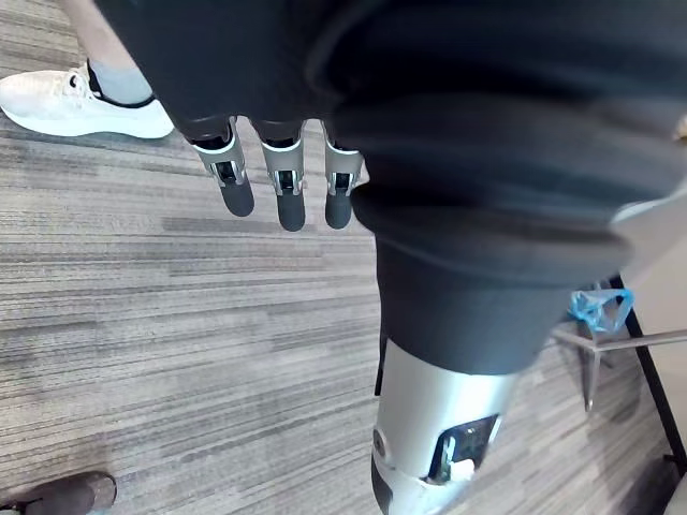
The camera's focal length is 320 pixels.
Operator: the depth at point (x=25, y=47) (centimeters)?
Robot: ~50.2 cm
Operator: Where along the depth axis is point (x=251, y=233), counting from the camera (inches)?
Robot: ~24.3 in
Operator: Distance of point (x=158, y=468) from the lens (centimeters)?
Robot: ~47.7 cm
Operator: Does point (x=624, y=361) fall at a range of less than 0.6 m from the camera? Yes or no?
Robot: no
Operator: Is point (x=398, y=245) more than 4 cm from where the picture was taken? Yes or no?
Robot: yes
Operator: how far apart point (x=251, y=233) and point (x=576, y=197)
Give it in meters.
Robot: ~0.612 m
